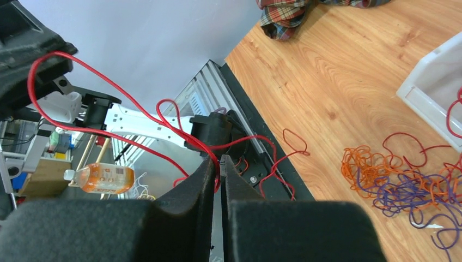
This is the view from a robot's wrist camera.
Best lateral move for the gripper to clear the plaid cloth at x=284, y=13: left.
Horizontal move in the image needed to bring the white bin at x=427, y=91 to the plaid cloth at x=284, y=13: left.
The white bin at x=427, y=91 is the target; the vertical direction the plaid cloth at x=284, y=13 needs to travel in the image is down.
